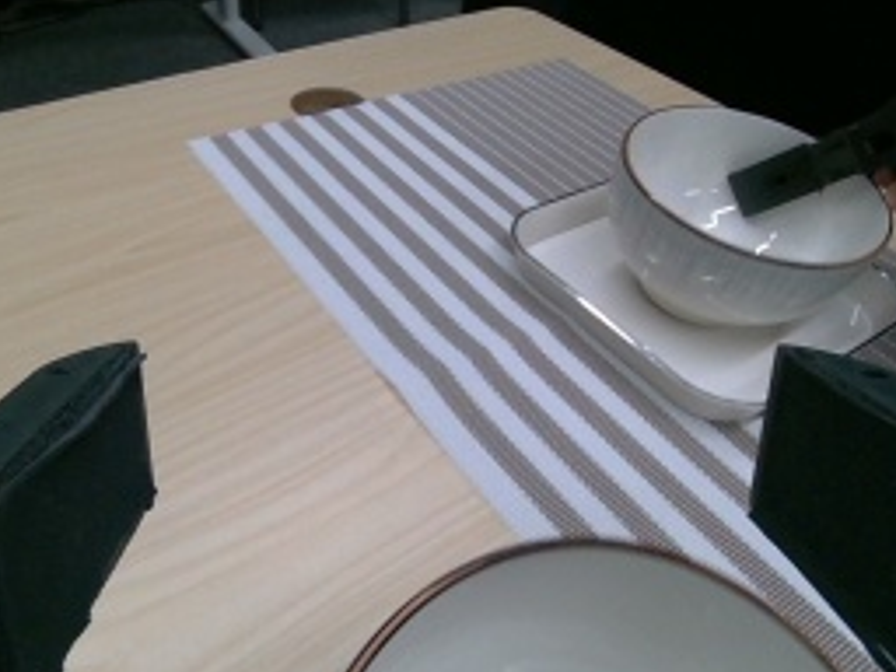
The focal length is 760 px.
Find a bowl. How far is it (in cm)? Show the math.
Location: (733, 267)
Opposite edges: (610, 215), (887, 215)
Span in the image = 887 − 610 = 277 px
True span ≈ 11.6 cm
Distance from the camera = focal length × true span / span in the image = 760 × 11.6 / 277 = 31.8 cm
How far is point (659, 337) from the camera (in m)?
0.35
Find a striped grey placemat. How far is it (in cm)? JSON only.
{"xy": [383, 187], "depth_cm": 43.1}
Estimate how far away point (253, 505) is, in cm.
27.3
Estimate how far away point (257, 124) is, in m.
0.47
